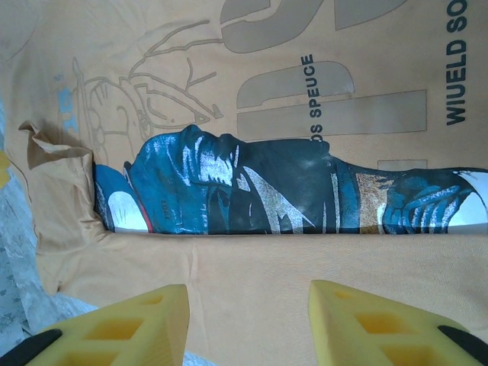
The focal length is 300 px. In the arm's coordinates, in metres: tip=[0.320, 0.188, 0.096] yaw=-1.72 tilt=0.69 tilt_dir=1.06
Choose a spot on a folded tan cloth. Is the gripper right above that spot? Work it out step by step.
Folded tan cloth: at (252, 258)
Where the gripper would land: (341, 223)
Offset right in the picture: about -0.058 m
Offset up in the picture: about -0.036 m
Picture right, in the arm's axes = (cos(yaw), sin(yaw)) = (cos(-1.72), sin(-1.72)) = (-0.149, -0.989)
Picture up, in the arm's axes = (-sin(yaw), cos(yaw)) = (0.989, -0.149)
Move = offset right * picture right + offset up * picture up = -0.058 * (-0.149, -0.989) + (-0.036) * (0.989, -0.149) = (-0.027, 0.063) m
Target = tip + move = (0.320, 0.188) + (-0.027, 0.063) = (0.293, 0.251) m
Length of the move = sqrt((-0.027)^2 + 0.063^2) = 0.069 m
Lined up (within 0.02 m)? 0.069 >= 0.02, so no
